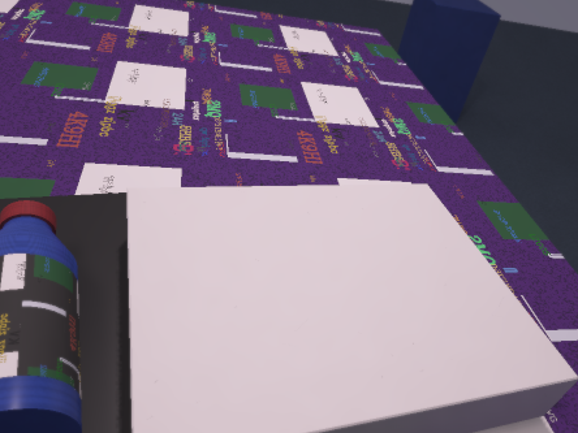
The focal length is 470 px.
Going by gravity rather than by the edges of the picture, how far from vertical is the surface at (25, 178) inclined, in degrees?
90 deg
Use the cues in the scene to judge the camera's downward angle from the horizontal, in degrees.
37 deg
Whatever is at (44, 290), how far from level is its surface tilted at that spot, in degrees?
33 deg
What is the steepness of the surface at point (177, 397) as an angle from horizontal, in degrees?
0 deg
